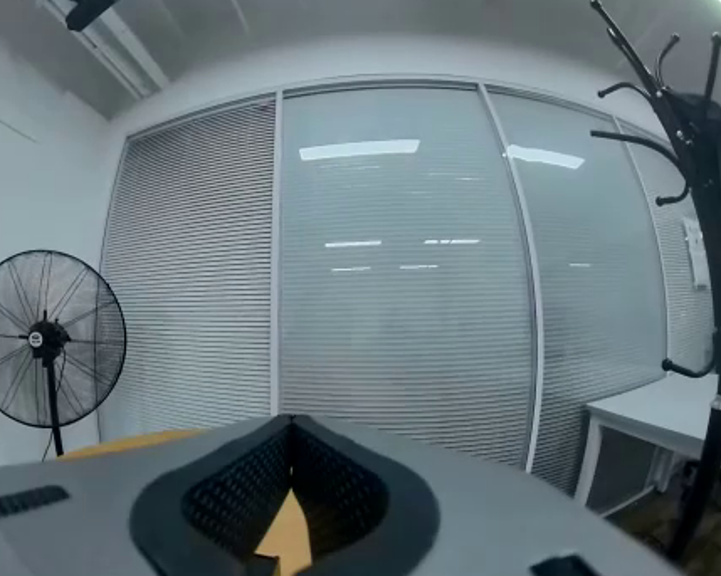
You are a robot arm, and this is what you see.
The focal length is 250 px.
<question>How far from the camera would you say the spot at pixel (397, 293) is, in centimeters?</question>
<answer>101.8 centimeters.</answer>
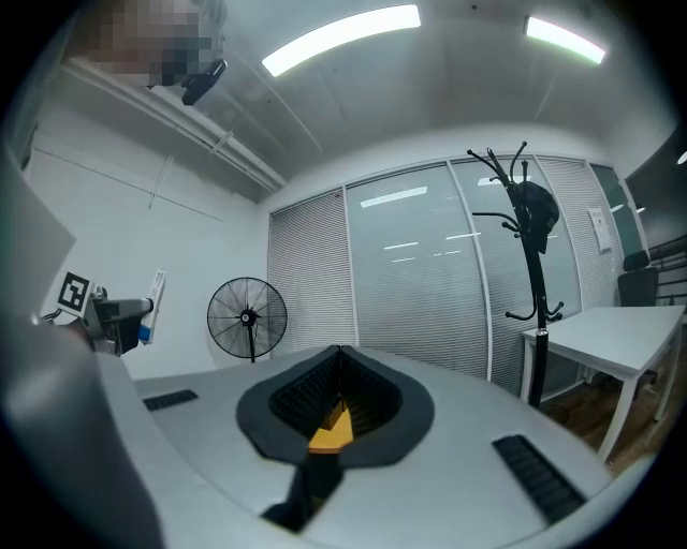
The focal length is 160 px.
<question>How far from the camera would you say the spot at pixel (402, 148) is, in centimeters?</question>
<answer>144.9 centimeters.</answer>
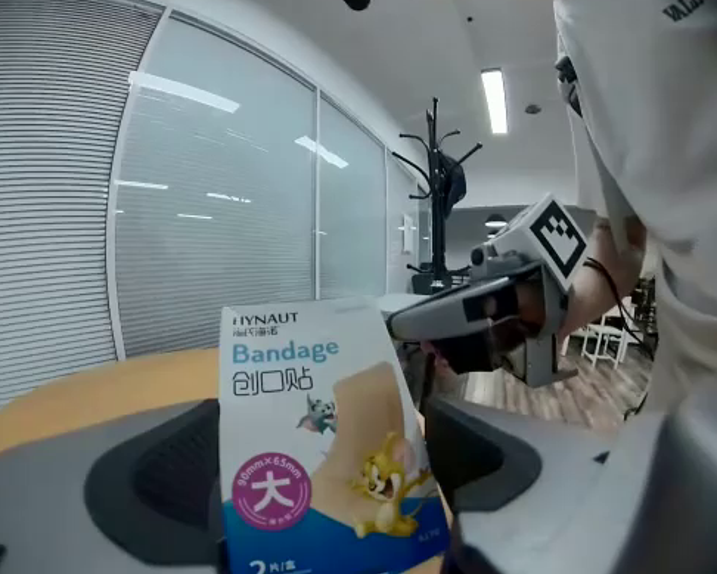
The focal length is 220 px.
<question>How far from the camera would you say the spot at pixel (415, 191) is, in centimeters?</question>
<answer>317.2 centimeters.</answer>
